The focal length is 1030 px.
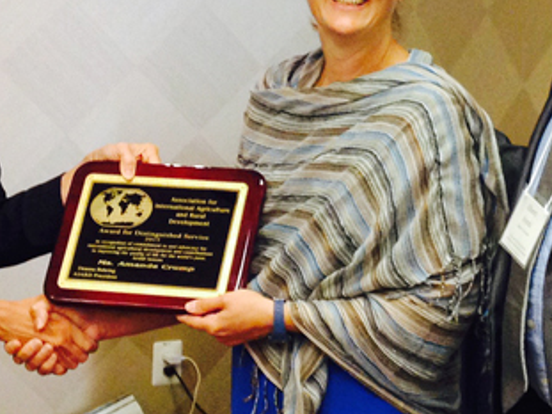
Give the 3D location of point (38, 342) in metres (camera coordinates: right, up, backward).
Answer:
(-0.42, -0.24, -1.93)

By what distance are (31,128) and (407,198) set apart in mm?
1944

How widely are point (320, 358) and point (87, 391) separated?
1949mm

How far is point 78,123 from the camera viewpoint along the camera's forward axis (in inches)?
134

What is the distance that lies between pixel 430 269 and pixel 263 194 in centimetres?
34

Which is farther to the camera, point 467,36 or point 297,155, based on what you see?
point 467,36

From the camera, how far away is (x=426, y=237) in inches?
66.5

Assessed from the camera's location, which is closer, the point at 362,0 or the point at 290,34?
the point at 362,0

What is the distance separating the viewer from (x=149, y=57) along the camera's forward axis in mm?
3478

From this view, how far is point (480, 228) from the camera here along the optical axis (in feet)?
5.64

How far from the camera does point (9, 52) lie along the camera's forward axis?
331 centimetres

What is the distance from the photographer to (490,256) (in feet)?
5.73

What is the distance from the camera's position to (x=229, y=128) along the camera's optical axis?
360 cm

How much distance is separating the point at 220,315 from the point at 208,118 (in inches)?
75.3

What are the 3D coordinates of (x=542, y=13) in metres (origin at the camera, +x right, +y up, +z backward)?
(0.78, 0.57, -2.95)

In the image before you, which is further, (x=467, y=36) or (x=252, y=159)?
(x=467, y=36)

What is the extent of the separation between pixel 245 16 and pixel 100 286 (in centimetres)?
189

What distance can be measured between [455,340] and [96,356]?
200cm

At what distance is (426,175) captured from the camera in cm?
169

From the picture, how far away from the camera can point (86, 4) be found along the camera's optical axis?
339 cm

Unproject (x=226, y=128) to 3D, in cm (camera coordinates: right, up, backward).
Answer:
(-17, 27, -359)
